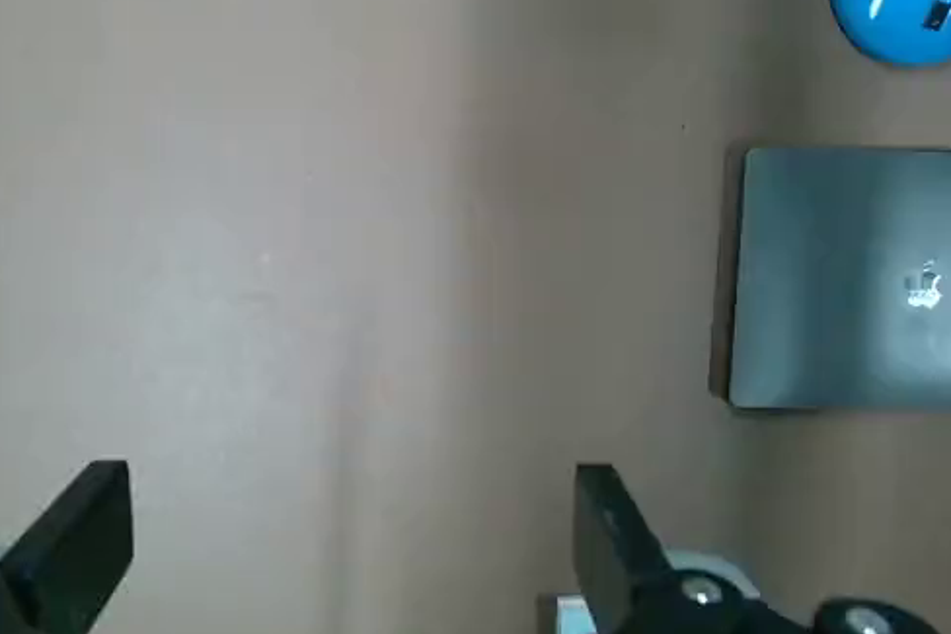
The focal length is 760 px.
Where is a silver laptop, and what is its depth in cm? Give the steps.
Position in the image: (875, 266)
Endpoints: (871, 406), (874, 150)
Apparent size = √((874 - 871)² + (406 - 150)²) = 256 px
Real size ≈ 21.0 cm
Distance from the camera = focal length × real size / apparent size = 760 × 21.0 / 256 = 62.3 cm
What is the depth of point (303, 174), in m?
0.60
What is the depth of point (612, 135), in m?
0.60
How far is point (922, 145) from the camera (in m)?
0.61
